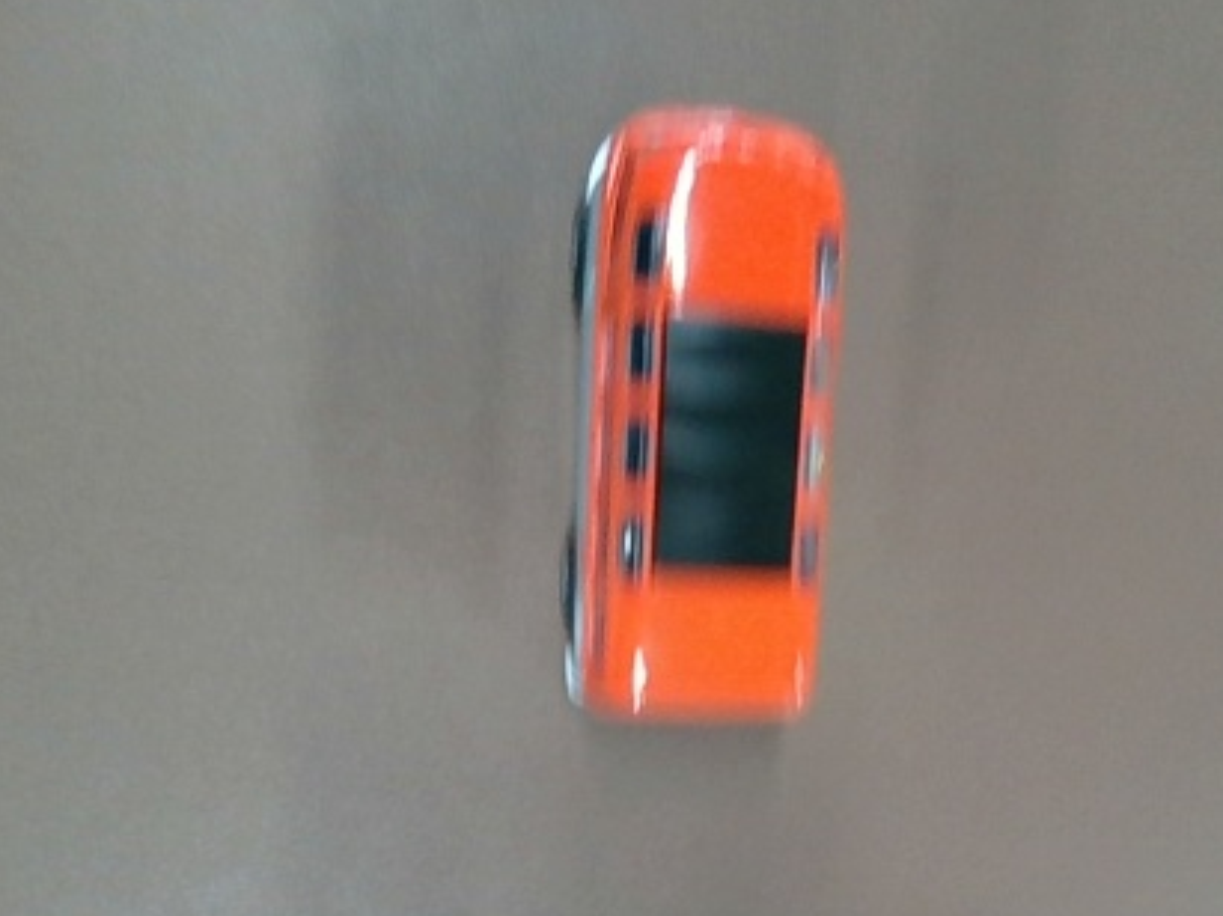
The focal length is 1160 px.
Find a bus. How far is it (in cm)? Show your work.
Position in the image: (703, 423)
Edges: (580, 411), (832, 419)
Apparent size = √((832 - 580)² + (419 - 411)²) = 252 px
Real size ≈ 5.0 cm
Distance = focal length · real size / apparent size = 1160 · 5.0 / 252 = 23.0 cm
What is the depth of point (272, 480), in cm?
24.4
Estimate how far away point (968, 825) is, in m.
0.30
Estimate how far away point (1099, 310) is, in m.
0.28
